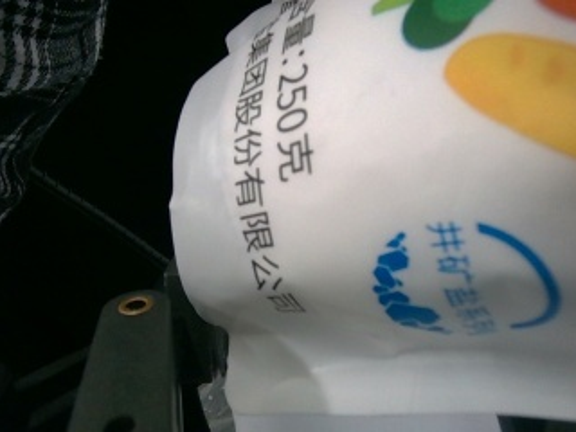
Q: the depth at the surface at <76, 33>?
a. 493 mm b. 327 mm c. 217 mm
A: c.
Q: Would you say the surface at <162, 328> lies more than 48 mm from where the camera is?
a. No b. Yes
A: b.
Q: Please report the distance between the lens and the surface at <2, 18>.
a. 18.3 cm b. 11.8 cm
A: a.
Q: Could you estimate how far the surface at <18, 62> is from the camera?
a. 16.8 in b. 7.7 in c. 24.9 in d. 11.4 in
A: b.
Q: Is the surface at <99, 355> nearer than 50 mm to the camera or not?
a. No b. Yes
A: a.
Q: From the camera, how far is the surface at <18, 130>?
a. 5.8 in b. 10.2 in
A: b.
